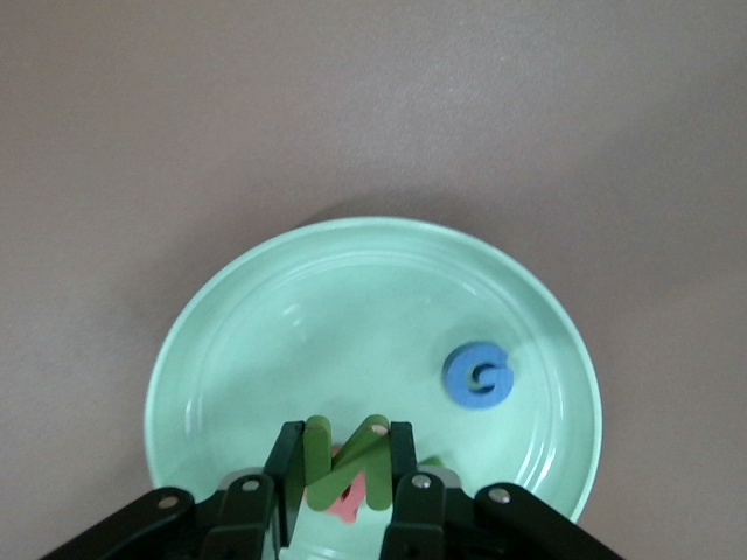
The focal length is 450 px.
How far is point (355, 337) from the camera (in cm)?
21.0
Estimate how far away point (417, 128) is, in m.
0.19
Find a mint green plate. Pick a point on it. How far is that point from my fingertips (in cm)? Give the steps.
Where the fingertips would meet: pixel (346, 446), depth ~ 16.4 cm
Mint green plate: pixel (335, 321), depth ~ 20.9 cm
Ahead = object depth - fingertip depth = 20.9 - 16.4 = 4.5 cm
Right of the fingertips ~ -0.8 cm
Down from the fingertips ~ -4.2 cm
Distance = sqrt(ahead**2 + right**2 + down**2) = sqrt(4.5**2 + (-0.8)**2 + (-4.2)**2) = 6.2 cm
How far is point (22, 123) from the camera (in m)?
0.19
